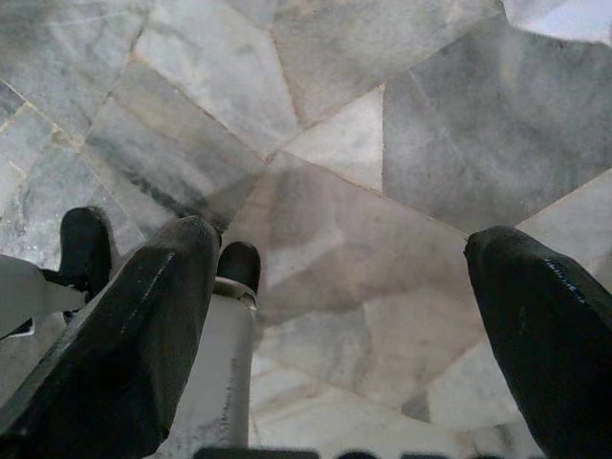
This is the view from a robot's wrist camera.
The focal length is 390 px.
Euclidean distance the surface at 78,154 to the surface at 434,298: 0.625 m.
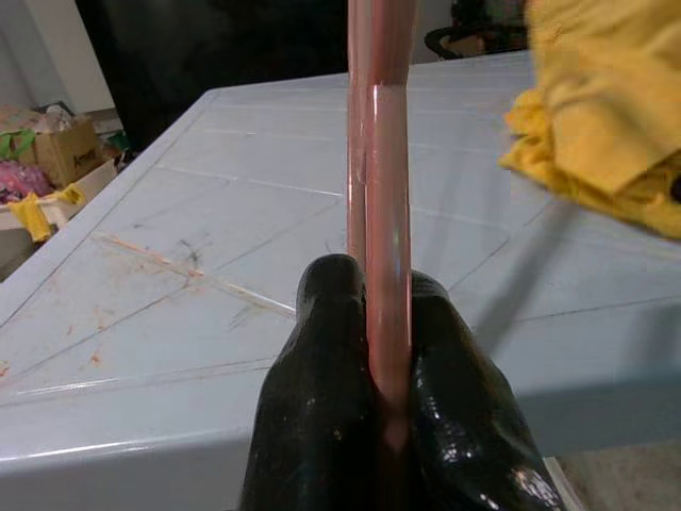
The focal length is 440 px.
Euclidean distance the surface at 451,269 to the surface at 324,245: 0.076 m.
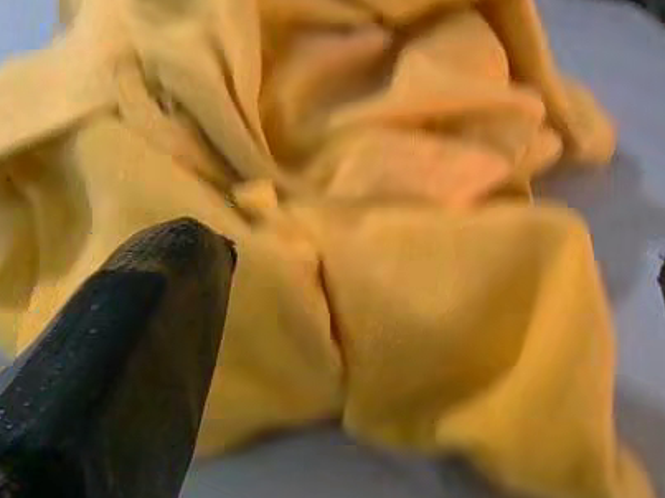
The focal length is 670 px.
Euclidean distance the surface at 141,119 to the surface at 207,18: 0.037 m.
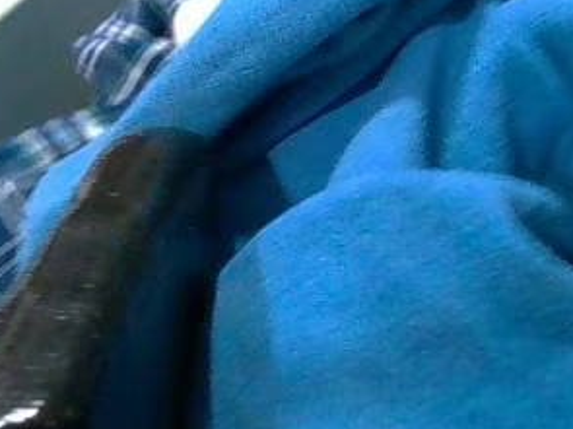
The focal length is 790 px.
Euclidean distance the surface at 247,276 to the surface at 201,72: 0.032 m.
